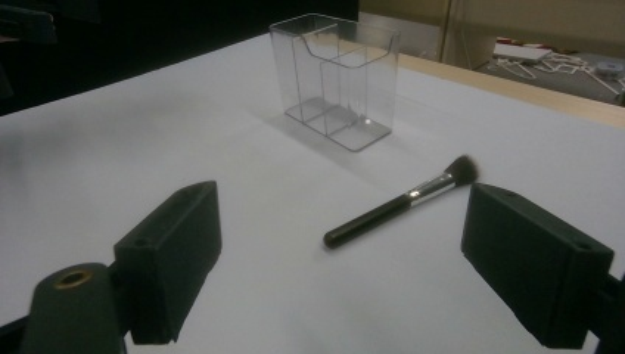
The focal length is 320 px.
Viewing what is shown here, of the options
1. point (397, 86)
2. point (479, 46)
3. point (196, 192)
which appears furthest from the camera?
point (479, 46)

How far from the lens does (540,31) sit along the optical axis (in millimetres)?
1406

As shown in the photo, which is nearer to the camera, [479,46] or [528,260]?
[528,260]

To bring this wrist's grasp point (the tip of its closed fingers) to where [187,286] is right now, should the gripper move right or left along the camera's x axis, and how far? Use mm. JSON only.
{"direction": "left", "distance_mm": 37}

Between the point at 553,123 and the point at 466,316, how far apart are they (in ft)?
0.848

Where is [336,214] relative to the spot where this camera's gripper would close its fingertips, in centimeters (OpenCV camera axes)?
(1.1, 2.4, 14.6)

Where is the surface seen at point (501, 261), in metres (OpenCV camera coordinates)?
(0.043, 0.019, 0.072)

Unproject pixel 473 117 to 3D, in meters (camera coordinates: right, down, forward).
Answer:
(0.180, -0.066, 0.355)

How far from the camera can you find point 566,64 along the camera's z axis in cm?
197.7

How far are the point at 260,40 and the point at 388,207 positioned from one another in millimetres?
502

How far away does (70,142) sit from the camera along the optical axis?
38.5 centimetres

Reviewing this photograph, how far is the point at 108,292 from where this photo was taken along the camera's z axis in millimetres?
57

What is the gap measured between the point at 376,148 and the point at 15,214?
0.344 m

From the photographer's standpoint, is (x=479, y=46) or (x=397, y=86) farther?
(x=479, y=46)

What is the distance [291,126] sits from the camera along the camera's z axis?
0.370 metres

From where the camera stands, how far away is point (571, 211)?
0.780 feet

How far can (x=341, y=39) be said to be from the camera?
34.2cm

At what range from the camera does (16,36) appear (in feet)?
0.861

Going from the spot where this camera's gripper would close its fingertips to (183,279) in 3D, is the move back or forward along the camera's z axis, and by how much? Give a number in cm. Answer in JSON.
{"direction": "back", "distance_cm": 4.1}

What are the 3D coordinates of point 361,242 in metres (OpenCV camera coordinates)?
(0.036, 0.048, 0.235)

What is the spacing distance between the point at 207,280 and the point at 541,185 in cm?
27.3

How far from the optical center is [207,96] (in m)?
0.455

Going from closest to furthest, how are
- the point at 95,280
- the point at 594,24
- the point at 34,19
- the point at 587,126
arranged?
the point at 95,280, the point at 34,19, the point at 587,126, the point at 594,24

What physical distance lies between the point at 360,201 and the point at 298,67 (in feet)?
0.499

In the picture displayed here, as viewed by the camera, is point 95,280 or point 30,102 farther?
point 30,102

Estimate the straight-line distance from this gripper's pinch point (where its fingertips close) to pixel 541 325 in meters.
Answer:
0.066
